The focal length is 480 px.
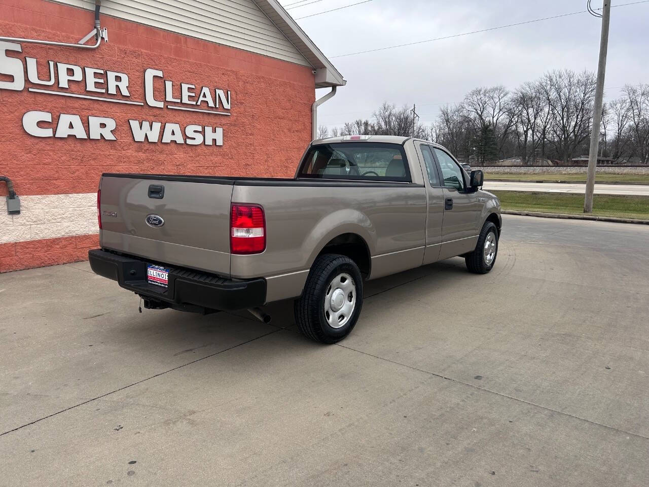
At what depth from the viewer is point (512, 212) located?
17328 millimetres

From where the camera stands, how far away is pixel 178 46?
877 cm

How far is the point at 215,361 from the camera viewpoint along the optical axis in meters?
4.02

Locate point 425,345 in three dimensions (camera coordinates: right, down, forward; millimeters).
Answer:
(926, 940, 4406)

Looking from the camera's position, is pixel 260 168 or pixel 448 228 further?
pixel 260 168

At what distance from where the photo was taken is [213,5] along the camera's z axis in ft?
30.5

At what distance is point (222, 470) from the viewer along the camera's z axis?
260 centimetres

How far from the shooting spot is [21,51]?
6719mm

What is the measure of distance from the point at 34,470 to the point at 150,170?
21.6 ft

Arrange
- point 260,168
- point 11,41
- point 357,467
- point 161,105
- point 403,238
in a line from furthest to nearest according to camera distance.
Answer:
point 260,168 > point 161,105 > point 11,41 > point 403,238 > point 357,467

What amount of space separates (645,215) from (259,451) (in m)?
17.3

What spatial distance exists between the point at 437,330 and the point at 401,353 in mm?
759

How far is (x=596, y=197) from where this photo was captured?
2164cm

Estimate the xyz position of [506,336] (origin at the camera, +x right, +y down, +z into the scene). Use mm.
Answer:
(1769, 905, 4660)

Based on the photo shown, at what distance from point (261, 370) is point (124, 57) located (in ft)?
21.0

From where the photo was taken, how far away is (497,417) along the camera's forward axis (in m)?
3.18

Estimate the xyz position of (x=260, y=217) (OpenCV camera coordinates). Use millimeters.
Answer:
(-466, -191, 3508)

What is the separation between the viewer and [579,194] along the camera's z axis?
2400 centimetres

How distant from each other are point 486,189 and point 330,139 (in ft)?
79.5

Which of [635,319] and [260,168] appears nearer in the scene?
[635,319]

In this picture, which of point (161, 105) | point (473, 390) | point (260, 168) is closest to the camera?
point (473, 390)

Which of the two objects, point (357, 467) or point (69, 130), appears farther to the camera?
point (69, 130)

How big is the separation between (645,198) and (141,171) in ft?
69.9
